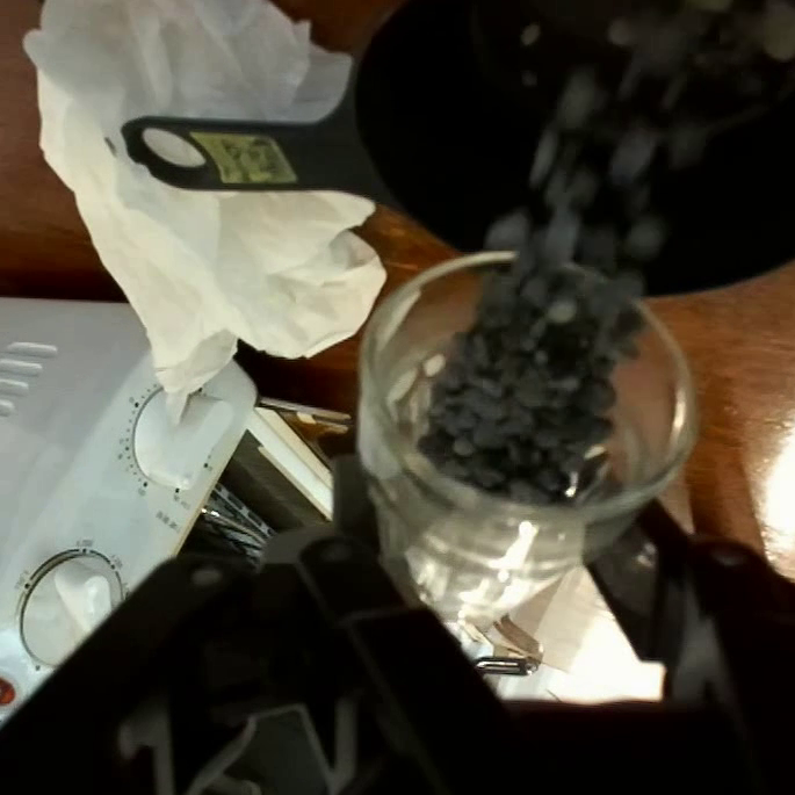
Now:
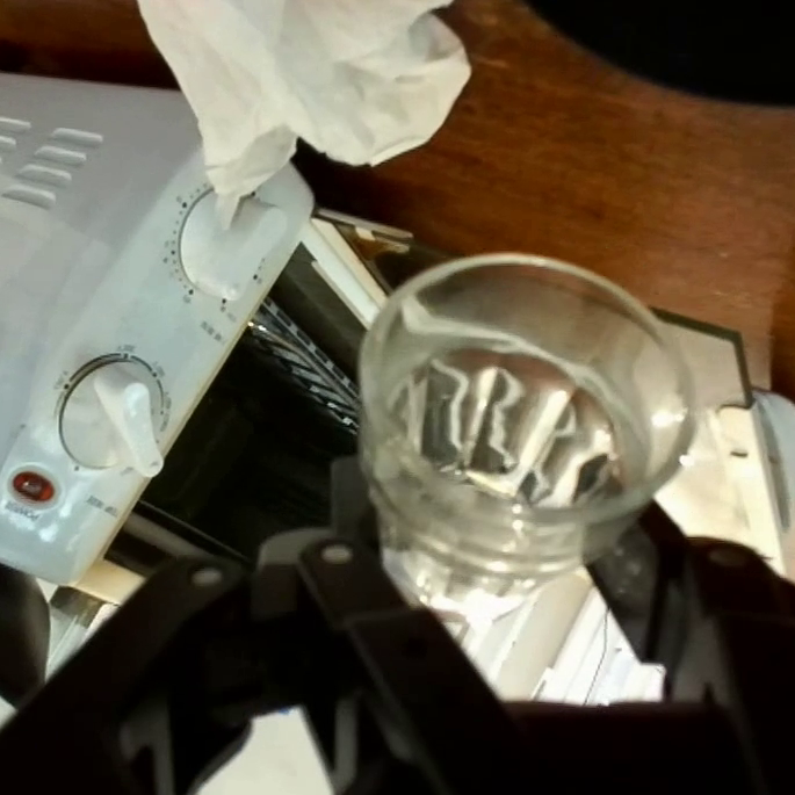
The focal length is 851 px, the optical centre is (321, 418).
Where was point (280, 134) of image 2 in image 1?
[222, 337]
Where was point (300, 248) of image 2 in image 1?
[246, 436]
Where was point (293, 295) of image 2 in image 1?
[242, 478]
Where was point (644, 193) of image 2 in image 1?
hidden
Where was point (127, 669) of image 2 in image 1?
on the gripper
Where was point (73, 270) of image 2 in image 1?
[32, 473]
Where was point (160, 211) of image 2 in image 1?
[114, 412]
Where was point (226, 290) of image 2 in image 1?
[179, 480]
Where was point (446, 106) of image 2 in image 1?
[368, 303]
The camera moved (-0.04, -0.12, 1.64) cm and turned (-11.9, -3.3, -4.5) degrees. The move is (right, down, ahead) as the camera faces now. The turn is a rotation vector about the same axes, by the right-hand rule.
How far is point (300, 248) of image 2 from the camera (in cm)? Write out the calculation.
In image 1: (246, 436)
Lens distortion: small
With the camera's turn undone = (246, 436) rotated by (11.9, 3.3, 4.5) degrees = (300, 254)
Shift in y = 254 − 248 = 6 px, too small to triangulate
Estimated depth ≈ 36.1 cm
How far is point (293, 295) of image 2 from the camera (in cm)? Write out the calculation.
In image 1: (242, 478)
Lens distortion: small
With the camera's turn undone = (242, 478) rotated by (11.9, 3.3, 4.5) degrees = (293, 296)
Shift in y = 296 − 295 = 1 px, too small to triangulate
Estimated depth ≈ 45.0 cm
